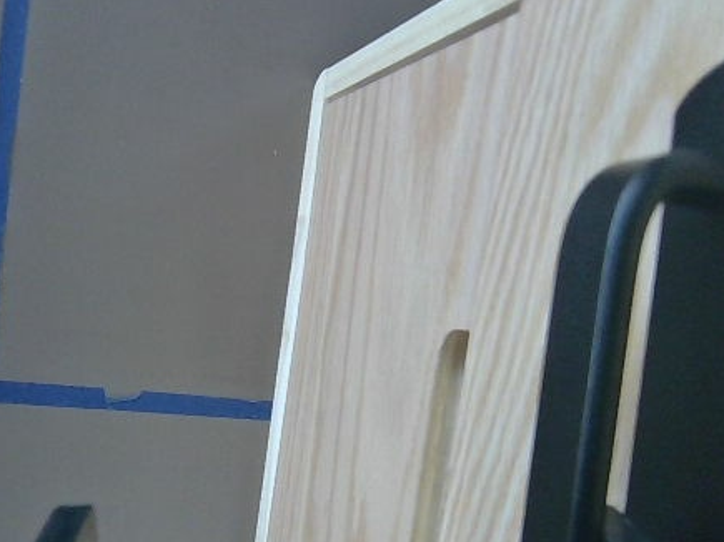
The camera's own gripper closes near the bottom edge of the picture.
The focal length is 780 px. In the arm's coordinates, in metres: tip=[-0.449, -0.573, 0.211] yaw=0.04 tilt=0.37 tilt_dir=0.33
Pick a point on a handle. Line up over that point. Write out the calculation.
Handle: at (576, 444)
Going straight down, the gripper lands at: (150, 385)
Error right in the image: about 0.028 m
Error up in the image: about 0.024 m, ignoring height (the point only appears below the landing spot because of the viewpoint)
Image right, in the arm's axes = (cos(yaw), sin(yaw)) = (cos(0.04), sin(0.04)) = (0.999, 0.040)
Image up, in the arm's axes = (-sin(yaw), cos(yaw)) = (-0.040, 0.999)
Move = error right * image right + error up * image up = 0.028 * (0.999, 0.040) + 0.024 * (-0.040, 0.999) = (0.027, 0.025) m
New position = tip + move = (-0.449, -0.573) + (0.027, 0.025) = (-0.422, -0.548) m
Distance to move = sqrt(0.027^2 + 0.025^2) = 0.037 m
Already lined up (within 0.02 m)? 0.037 >= 0.02, so no
